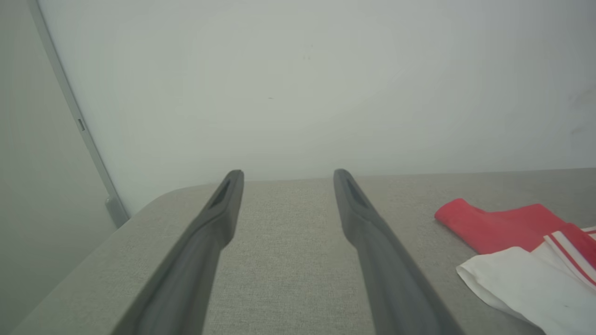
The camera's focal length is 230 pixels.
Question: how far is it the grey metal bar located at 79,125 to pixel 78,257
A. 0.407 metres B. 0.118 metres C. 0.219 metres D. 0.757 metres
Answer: A

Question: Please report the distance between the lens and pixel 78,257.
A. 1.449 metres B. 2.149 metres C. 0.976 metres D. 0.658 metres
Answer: D

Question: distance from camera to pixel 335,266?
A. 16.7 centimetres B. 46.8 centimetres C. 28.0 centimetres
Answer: C

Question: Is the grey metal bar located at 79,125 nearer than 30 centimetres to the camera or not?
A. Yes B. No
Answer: B

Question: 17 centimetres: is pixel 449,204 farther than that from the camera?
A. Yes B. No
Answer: A

